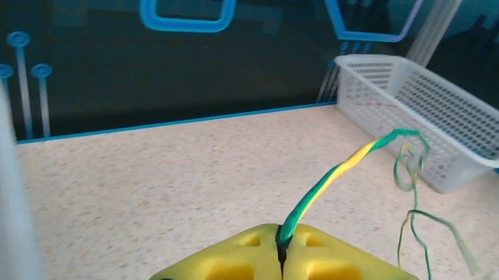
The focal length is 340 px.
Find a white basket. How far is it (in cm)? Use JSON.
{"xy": [466, 153], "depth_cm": 49.1}
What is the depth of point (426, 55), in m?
0.837
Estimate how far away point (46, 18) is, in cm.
37.4
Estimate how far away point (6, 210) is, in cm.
22.3
